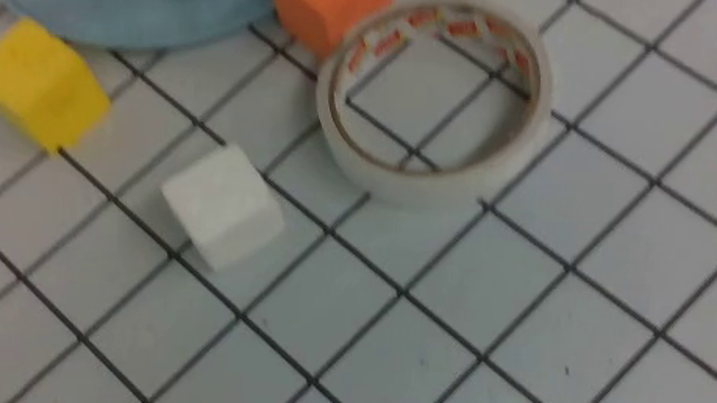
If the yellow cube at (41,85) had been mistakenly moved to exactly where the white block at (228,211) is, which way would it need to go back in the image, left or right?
left
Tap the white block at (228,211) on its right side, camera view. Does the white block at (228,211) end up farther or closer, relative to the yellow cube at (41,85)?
closer
